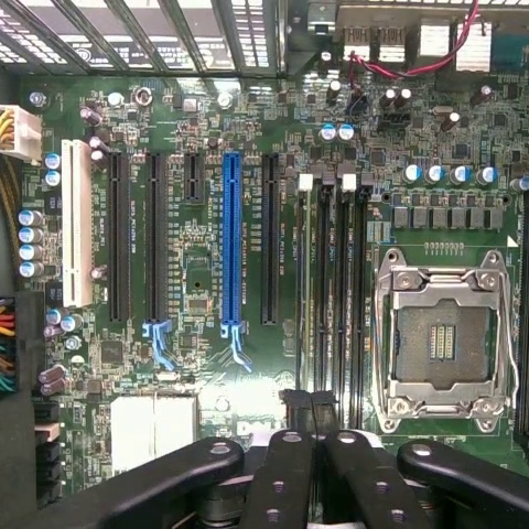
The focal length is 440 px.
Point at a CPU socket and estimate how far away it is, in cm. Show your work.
Position in the image: (443, 346)
Edges: (445, 267), (445, 417)
Apparent span = 417 − 267 = 150 px
Real span ≈ 8.3 cm
Depth = focal length × real span ÷ apparent span = 440 × 8.3 ÷ 150 = 24.3 cm
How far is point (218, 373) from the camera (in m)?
0.241
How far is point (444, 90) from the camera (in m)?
0.235
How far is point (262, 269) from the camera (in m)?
0.237
